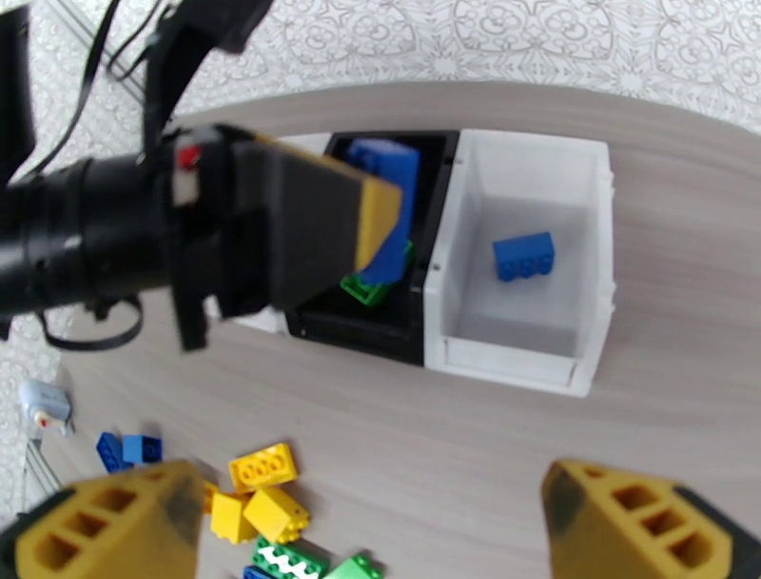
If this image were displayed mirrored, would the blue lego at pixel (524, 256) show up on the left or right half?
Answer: Left.
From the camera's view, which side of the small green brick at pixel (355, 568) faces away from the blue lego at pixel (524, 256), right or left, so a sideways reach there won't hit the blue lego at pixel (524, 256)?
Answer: Left.
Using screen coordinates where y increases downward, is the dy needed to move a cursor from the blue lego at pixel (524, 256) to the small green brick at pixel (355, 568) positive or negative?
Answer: Positive.
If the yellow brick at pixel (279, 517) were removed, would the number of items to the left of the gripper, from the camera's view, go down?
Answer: Yes.
